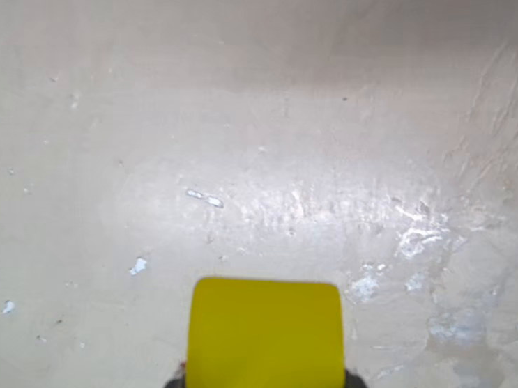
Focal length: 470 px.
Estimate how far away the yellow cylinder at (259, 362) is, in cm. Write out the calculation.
True span: about 3.0 cm
Edges: (186, 359), (344, 367)
Span in the image = sqrt((344 - 186)^2 + (367 - 359)^2) = 158 px
Depth = focal length * true span / span in the image = 470 * 3.0 / 158 = 8.9 cm
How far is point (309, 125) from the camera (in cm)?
19.4
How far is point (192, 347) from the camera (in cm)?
9.0
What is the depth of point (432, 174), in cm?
19.2
